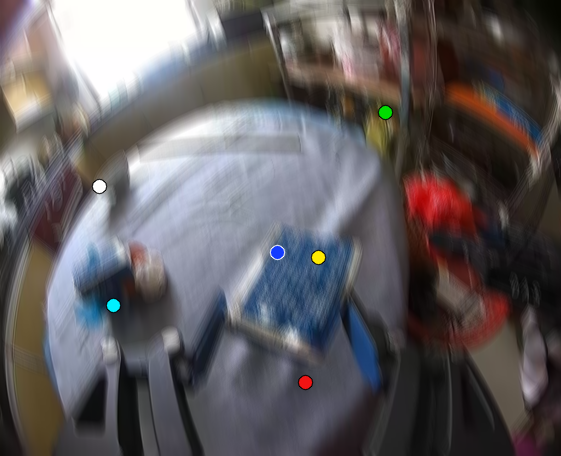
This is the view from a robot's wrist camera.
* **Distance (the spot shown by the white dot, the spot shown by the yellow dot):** 24.2 inches
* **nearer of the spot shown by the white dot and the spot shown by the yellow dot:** the spot shown by the yellow dot
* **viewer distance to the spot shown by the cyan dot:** 9.8 inches
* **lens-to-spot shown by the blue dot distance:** 4.8 inches
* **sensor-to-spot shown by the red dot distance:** 6.5 inches
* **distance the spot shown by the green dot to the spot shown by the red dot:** 31.3 inches
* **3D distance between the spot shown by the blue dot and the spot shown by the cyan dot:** 11.7 inches
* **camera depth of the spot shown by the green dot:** 24.9 inches
